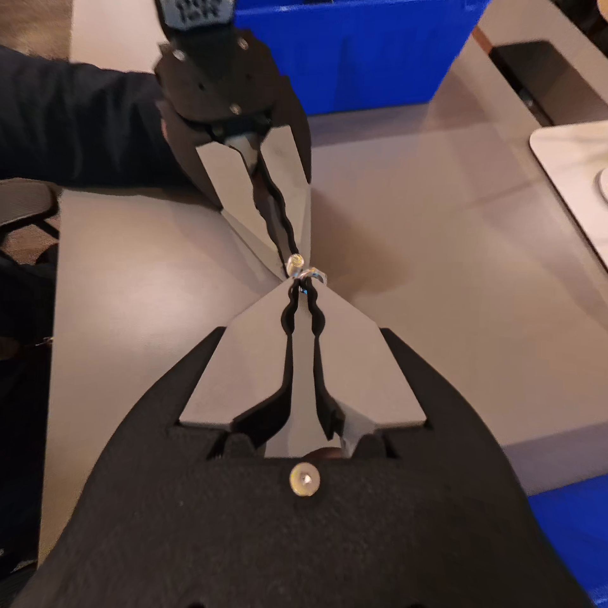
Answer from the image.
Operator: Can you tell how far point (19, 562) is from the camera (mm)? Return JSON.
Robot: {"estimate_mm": 353}
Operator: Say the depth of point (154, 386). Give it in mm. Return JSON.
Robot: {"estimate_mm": 73}
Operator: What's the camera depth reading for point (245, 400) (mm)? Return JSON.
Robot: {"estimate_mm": 69}
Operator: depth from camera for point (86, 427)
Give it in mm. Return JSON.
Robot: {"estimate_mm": 201}
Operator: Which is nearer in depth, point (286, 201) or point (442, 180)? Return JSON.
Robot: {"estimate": "point (286, 201)"}
